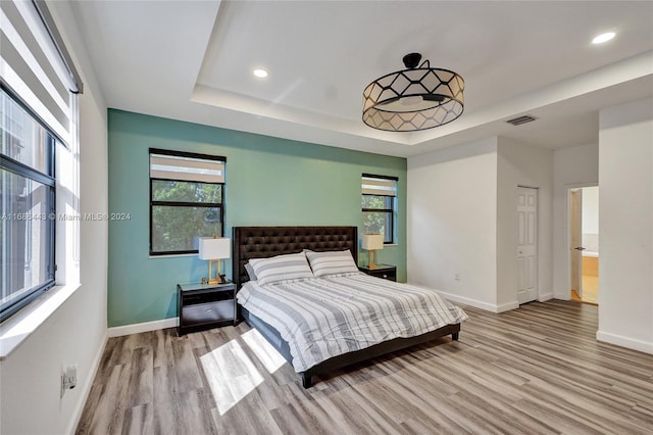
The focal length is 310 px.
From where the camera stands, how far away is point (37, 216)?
173cm

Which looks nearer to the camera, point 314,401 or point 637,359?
point 314,401

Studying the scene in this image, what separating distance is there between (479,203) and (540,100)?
1702 mm

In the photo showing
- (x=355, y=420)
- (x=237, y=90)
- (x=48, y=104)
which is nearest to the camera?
(x=48, y=104)

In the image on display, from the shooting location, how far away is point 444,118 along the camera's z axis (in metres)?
3.08

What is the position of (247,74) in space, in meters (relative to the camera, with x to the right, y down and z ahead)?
(-0.79, -1.44, 3.08)

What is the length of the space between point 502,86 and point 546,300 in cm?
400

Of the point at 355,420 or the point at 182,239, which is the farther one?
the point at 182,239

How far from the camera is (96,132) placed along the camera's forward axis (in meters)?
2.78

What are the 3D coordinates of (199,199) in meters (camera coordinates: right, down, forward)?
(-1.68, -0.24, 4.04)

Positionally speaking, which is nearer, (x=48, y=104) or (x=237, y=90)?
(x=48, y=104)

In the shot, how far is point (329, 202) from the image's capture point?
16.5 ft

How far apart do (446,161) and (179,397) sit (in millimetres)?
4870

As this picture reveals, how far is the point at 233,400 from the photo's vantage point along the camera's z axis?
90.0 inches

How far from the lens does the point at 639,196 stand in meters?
3.21

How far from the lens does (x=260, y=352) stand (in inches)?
121

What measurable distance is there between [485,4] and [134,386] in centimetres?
386

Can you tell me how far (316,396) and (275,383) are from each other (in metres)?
0.39

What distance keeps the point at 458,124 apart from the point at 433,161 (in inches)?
48.1

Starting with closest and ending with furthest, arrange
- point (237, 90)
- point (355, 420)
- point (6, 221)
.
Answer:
1. point (6, 221)
2. point (355, 420)
3. point (237, 90)

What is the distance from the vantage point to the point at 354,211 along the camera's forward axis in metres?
5.32

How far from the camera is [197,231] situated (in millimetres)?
4031

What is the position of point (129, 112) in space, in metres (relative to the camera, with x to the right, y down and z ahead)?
(-2.31, -1.22, 3.58)
